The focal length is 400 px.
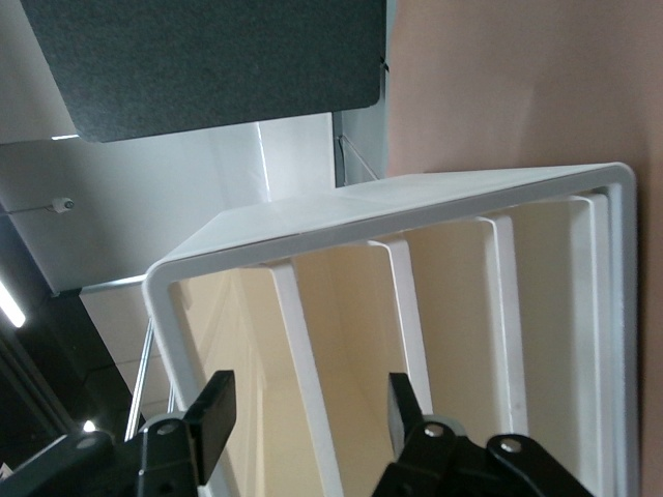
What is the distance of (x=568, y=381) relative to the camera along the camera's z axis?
1.016 ft

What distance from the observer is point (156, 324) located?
206 mm

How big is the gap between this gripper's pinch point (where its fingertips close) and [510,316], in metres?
0.156

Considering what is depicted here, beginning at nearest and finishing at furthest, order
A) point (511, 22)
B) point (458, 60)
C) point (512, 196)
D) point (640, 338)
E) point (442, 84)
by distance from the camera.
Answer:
1. point (512, 196)
2. point (640, 338)
3. point (511, 22)
4. point (458, 60)
5. point (442, 84)

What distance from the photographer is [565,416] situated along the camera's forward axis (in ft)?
1.044

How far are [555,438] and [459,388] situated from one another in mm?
96

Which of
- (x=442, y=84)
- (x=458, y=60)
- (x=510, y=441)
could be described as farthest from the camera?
(x=442, y=84)

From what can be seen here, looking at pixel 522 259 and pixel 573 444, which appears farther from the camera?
pixel 573 444

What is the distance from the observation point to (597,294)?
265mm

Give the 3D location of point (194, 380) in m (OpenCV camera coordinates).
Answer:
(-0.077, 0.070, 0.219)

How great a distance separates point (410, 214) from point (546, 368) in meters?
0.195

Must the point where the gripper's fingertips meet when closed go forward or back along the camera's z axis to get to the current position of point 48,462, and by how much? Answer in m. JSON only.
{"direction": "back", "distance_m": 0.067}

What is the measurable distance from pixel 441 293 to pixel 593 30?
201 mm

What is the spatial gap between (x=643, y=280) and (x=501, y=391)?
117 millimetres

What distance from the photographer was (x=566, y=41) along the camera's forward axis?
0.286 metres

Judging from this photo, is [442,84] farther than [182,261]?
Yes

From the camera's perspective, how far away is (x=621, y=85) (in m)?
0.251

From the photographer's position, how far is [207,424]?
4.88 inches

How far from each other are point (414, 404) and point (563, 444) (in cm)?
27.3

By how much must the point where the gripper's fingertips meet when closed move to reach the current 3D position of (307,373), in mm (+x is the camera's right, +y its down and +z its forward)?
(-6, 8, 69)

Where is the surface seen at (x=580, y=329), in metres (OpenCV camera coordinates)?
(0.177, 0.055, 0.287)

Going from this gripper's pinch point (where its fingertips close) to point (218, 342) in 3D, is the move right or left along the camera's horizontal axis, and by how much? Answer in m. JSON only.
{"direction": "left", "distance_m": 0.076}

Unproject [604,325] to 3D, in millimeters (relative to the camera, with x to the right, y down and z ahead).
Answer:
(182, 49, 268)

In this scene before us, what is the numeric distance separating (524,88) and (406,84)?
0.261 m

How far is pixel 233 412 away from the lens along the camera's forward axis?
158mm

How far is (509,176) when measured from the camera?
0.279 metres

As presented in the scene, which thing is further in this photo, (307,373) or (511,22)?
(511,22)
